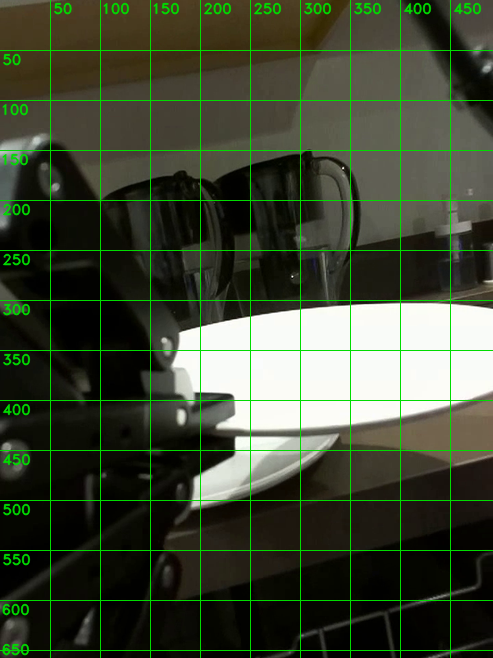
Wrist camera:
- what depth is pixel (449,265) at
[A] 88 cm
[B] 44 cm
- A
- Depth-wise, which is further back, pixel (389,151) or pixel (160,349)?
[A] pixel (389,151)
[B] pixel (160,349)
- A
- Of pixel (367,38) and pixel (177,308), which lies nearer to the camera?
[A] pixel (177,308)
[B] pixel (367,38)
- A
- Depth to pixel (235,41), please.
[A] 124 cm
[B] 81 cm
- B
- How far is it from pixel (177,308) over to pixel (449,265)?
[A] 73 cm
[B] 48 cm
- B
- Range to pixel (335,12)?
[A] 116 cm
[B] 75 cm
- B
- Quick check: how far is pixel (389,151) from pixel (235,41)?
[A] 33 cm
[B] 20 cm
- A
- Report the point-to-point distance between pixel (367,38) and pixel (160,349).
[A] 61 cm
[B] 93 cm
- B
